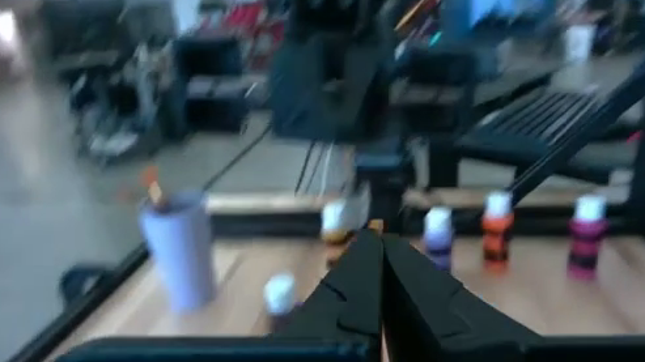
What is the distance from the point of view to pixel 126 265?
0.608m

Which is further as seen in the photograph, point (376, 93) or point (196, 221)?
point (196, 221)

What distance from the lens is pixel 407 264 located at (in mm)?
85

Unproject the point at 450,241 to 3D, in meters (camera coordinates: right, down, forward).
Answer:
(0.151, 0.071, 0.495)

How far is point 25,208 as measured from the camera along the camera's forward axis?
3.196 m

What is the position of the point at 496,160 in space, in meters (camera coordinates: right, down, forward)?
(0.341, -0.041, 0.814)

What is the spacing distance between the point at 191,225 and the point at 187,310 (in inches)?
4.55

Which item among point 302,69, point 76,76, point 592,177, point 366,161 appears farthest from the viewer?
point 76,76

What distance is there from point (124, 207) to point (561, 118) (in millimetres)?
2956

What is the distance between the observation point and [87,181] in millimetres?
3697

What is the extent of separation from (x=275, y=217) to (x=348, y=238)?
0.207 meters

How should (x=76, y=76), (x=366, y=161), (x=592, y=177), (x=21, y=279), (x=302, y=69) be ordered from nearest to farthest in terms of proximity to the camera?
(x=302, y=69) < (x=366, y=161) < (x=592, y=177) < (x=21, y=279) < (x=76, y=76)

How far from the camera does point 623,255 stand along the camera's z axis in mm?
538

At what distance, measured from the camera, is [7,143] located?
4.304 m

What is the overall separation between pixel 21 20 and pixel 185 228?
15.878ft

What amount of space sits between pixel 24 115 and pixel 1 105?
0.681ft

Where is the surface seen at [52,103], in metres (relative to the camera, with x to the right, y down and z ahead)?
(-2.756, -0.792, 4.408)

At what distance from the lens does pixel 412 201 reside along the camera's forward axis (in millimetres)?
698

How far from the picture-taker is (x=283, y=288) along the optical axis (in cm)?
38.4

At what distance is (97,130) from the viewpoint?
389.9 cm

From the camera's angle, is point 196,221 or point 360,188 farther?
point 360,188

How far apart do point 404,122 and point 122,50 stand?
411.5 cm

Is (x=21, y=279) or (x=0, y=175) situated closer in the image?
(x=21, y=279)
